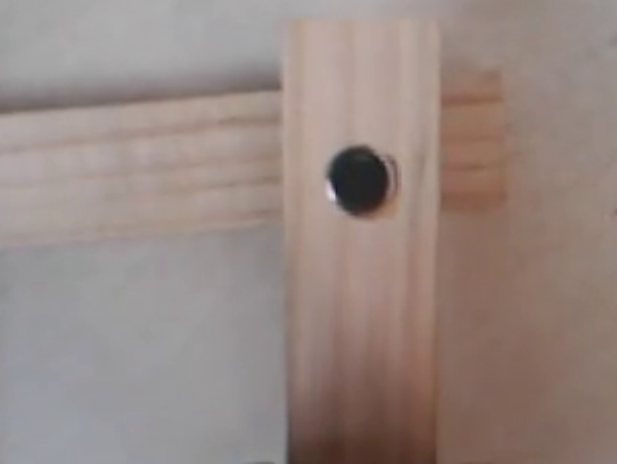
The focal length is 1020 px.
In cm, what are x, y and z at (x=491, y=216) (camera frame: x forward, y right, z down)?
(14.1, 2.5, -0.2)

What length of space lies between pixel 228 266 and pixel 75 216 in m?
0.021

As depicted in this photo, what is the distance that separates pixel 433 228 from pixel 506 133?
0.040 meters

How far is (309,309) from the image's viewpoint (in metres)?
0.105

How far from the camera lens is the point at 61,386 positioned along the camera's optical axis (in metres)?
0.140

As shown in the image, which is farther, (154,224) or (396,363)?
(154,224)

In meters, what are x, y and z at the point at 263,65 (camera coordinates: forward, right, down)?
(0.140, -0.006, -0.023)

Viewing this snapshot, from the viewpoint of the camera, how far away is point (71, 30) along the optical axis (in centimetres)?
14.1

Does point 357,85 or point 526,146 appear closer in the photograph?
point 357,85

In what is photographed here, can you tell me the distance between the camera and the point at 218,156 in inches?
5.24

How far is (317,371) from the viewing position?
10.5 cm

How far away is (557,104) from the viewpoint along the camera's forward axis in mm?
141

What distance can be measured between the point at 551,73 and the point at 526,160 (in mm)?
12

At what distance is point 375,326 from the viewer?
0.105 metres

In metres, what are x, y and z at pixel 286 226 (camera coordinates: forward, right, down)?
(0.104, -0.002, -0.001)

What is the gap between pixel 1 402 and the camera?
0.457 feet

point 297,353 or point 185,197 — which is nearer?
point 297,353

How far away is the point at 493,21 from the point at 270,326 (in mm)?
52

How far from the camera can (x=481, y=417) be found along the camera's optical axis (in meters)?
0.141

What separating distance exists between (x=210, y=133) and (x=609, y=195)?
5.6 cm
